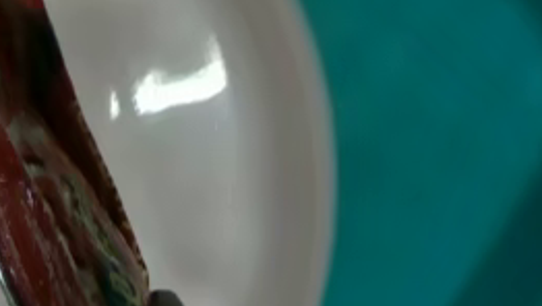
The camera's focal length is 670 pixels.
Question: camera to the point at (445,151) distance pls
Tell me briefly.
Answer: Roughly 18.0 cm from the viewpoint.

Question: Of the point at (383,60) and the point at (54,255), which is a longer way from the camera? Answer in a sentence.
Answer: The point at (383,60), it's more distant.

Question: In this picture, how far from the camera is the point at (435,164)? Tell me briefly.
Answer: About 17.9 cm from the camera.

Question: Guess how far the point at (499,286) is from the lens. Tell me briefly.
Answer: Estimated at 18.0 cm.

